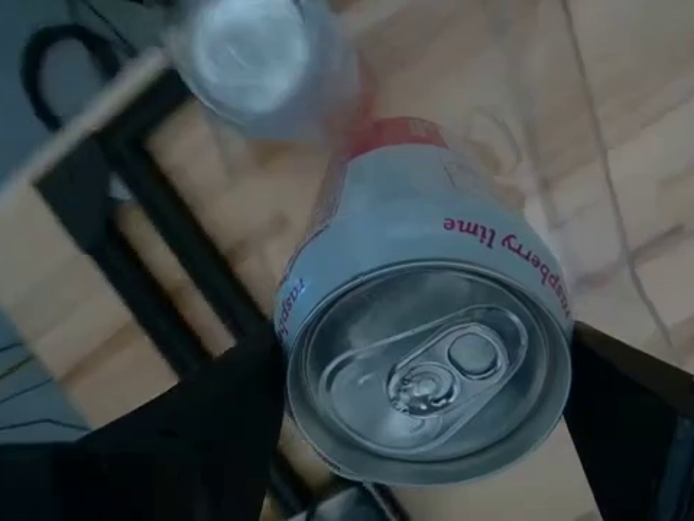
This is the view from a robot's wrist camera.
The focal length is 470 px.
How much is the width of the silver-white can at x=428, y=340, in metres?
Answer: 0.059 metres.
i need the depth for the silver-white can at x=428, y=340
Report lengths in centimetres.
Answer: 8.4 centimetres.
